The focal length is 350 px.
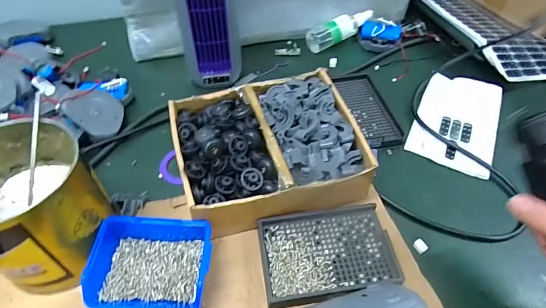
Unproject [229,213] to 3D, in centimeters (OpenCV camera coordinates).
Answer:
(-4.9, 6.7, 40.0)

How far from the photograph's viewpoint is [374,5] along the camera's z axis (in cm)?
64.2

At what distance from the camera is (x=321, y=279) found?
349 mm

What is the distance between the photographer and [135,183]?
441 millimetres

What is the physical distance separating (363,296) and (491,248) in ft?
0.613

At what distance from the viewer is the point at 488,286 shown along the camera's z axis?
370 mm

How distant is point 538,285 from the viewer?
36.6 centimetres

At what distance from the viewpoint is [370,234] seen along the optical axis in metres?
0.382

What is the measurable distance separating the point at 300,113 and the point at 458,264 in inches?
9.46

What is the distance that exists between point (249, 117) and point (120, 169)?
18.7cm

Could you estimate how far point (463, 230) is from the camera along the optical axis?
401 millimetres

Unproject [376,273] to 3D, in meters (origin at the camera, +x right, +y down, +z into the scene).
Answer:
(0.105, 0.121, 0.356)

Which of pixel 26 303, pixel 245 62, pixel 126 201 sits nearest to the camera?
pixel 26 303

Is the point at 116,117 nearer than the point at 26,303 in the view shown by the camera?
No

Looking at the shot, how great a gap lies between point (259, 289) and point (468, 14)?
591 mm

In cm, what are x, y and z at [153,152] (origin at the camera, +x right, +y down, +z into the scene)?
(-16.4, -0.2, 48.0)

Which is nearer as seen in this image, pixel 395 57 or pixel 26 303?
pixel 26 303

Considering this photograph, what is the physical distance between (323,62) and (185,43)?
0.229 meters

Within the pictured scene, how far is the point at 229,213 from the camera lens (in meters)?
0.400

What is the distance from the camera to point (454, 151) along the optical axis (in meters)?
0.473

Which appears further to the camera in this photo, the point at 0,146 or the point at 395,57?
the point at 395,57

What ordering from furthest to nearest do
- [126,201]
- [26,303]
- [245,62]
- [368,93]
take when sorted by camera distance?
[245,62] → [368,93] → [126,201] → [26,303]

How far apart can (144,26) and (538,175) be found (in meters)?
0.545
